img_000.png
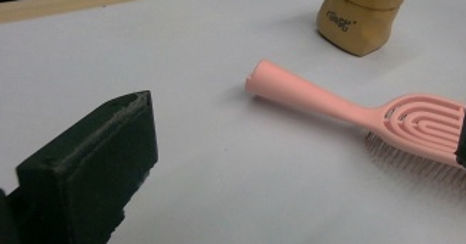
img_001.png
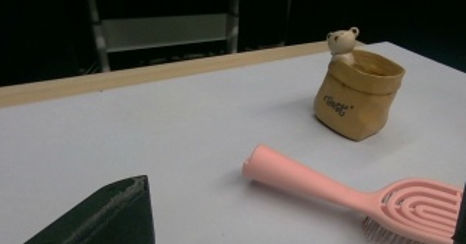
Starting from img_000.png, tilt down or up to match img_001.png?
up
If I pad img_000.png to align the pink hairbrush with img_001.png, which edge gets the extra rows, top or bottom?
top
